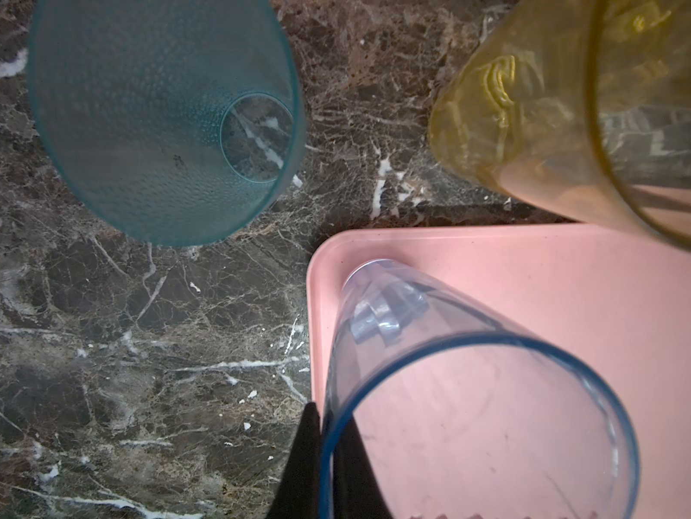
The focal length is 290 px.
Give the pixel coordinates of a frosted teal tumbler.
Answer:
(166, 122)

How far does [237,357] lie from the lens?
0.23 m

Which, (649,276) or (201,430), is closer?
(649,276)

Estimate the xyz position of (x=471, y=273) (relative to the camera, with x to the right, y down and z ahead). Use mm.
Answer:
(89, 9, 215)

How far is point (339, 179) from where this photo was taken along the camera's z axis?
7.78 inches

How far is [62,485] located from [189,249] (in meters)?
0.26

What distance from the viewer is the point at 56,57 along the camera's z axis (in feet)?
0.25

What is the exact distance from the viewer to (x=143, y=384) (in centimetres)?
23.6

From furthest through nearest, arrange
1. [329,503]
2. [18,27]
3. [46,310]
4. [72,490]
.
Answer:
[72,490] → [46,310] → [18,27] → [329,503]

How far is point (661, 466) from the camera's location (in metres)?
0.27

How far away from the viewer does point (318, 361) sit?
227 mm

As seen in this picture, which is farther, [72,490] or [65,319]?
[72,490]

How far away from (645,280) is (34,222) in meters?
0.44

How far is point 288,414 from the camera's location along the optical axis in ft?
0.81

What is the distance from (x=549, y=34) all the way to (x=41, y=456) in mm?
433

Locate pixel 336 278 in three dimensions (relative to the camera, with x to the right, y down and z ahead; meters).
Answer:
(-0.008, 0.012, 0.210)

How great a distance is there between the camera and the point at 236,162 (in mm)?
192

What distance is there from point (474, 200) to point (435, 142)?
51 millimetres
